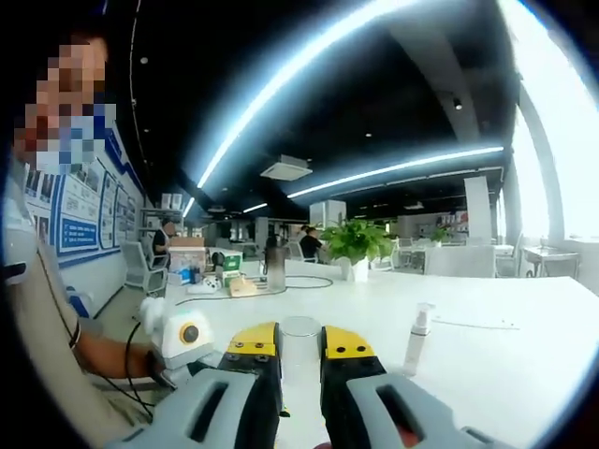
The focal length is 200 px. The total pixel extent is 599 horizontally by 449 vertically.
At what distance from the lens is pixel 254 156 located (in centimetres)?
373.8

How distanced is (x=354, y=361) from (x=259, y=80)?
2.637 metres

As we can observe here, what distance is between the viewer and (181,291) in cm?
68.2

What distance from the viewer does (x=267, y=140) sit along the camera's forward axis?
3231 mm

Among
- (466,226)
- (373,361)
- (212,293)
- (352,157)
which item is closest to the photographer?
(373,361)

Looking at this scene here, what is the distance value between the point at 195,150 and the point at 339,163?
2.982 meters

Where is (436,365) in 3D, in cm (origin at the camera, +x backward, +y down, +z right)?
(-22.7, 23.0, 22.0)

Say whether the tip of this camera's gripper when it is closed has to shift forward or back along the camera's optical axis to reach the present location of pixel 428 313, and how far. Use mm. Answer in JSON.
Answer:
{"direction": "forward", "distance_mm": 99}

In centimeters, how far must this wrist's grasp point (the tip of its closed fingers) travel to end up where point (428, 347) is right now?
33.4

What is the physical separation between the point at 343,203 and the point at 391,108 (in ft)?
12.669

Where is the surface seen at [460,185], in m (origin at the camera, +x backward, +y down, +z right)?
(-4.420, -1.320, 4.412)

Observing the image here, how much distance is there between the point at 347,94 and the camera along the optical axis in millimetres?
2061

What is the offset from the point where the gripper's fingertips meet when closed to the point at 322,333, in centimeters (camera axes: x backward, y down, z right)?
(3.3, -0.1, -0.4)

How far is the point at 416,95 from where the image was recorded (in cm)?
184.0

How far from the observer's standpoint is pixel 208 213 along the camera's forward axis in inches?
225.28

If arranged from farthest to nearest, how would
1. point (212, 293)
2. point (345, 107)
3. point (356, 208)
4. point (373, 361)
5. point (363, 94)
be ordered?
point (356, 208)
point (345, 107)
point (363, 94)
point (212, 293)
point (373, 361)

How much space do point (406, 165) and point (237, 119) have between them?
3.343 m

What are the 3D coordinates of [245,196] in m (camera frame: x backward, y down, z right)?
(-5.732, -1.031, -1.873)

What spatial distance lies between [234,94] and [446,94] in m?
2.790

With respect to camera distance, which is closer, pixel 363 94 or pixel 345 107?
pixel 363 94

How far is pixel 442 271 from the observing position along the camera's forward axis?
38.02 inches

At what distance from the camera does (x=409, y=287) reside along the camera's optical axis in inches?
30.44

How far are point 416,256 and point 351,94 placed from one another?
9.296ft

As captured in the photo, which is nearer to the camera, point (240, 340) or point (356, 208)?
point (240, 340)

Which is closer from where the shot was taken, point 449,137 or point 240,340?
point 240,340

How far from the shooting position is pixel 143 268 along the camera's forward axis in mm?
1638

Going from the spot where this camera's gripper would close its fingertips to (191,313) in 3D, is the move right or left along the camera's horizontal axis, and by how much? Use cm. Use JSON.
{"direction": "left", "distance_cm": 14.4}
